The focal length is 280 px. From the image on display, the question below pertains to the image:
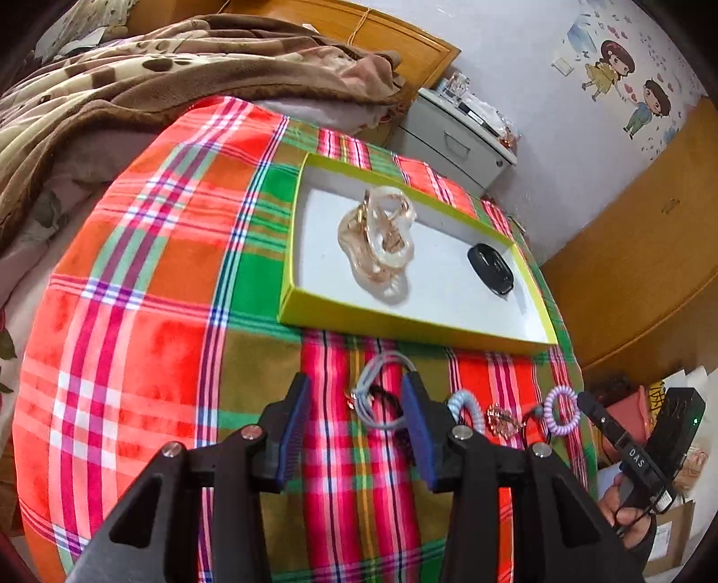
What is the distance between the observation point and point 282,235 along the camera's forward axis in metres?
0.191

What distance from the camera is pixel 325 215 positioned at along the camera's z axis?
22.1 centimetres

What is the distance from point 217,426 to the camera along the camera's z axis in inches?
4.34

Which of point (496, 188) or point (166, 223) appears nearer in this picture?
point (166, 223)

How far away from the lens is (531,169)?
1046 mm

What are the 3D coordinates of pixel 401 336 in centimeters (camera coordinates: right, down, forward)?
(3.0, 1.8, 17.5)

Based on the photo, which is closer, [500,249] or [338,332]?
[338,332]

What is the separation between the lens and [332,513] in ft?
0.368

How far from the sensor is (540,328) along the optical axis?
26.4 centimetres

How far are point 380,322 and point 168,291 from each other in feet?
0.408

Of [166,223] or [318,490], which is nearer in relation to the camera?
[318,490]

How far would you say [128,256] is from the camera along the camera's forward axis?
0.124 metres

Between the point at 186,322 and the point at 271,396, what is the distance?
0.060 metres

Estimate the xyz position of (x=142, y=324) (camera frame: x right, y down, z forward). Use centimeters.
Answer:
(-11.2, 0.8, 11.3)

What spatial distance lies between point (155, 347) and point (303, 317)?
0.272 feet

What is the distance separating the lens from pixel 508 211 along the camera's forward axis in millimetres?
1072

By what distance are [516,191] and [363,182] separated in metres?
1.100
